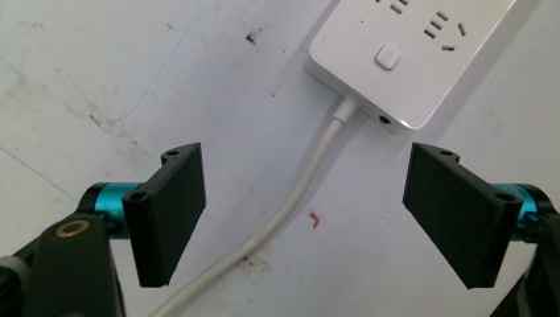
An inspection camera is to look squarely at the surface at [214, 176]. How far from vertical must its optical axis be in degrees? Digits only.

0

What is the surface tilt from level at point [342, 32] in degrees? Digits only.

1

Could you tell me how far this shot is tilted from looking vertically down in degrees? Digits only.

1

